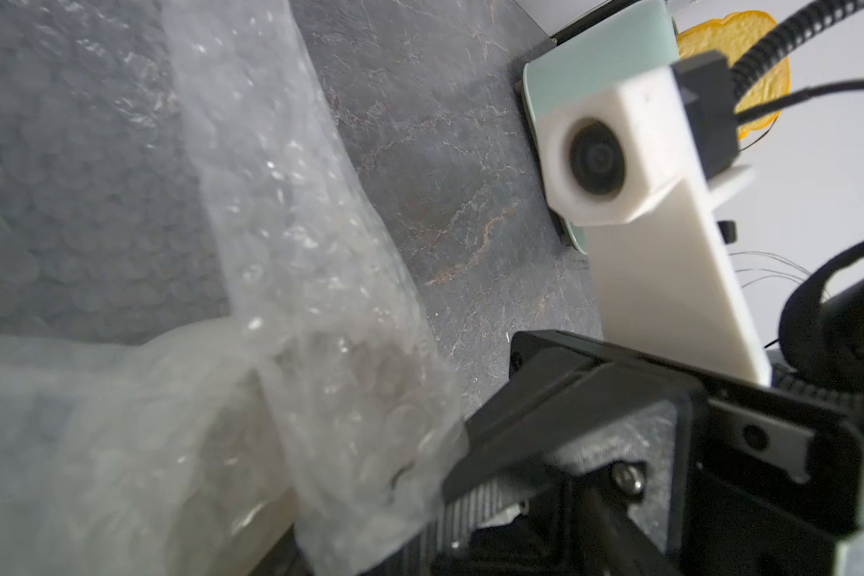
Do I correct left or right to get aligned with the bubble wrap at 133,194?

Left.

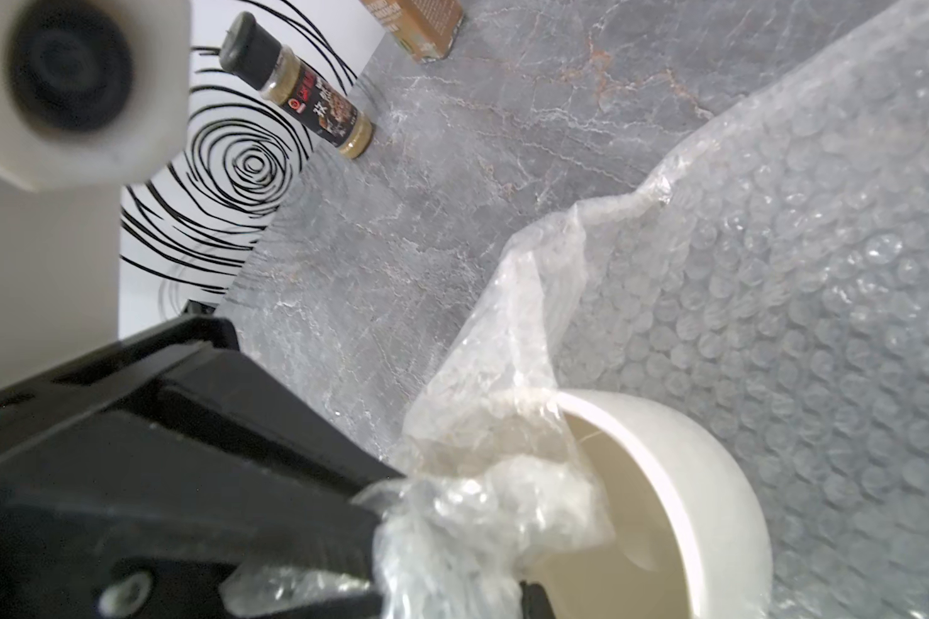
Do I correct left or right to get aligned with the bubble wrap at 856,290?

Right.

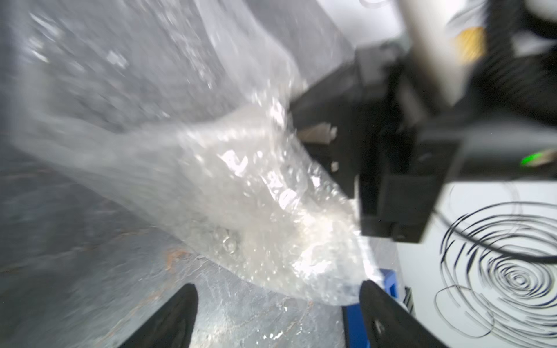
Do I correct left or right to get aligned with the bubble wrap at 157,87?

Left.

